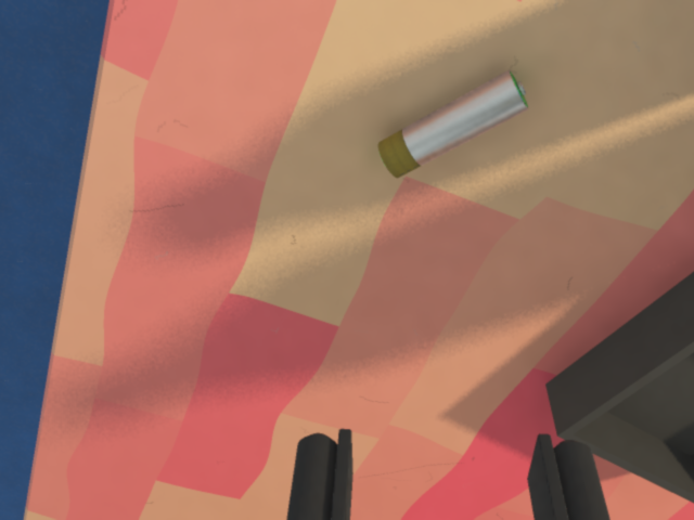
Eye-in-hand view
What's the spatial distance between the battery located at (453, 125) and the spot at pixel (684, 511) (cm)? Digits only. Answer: 29.4
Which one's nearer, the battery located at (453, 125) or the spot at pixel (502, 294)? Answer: battery located at (453, 125)
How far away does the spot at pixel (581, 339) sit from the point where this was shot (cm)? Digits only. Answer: 29.2
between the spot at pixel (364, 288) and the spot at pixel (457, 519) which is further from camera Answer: spot at pixel (457, 519)
